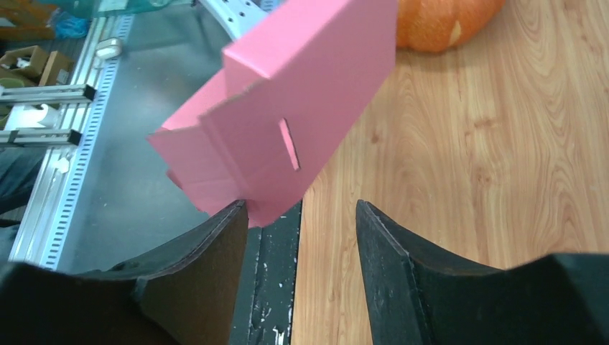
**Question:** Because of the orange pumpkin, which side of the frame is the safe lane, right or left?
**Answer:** Left.

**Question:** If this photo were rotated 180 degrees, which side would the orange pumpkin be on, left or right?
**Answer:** Left.

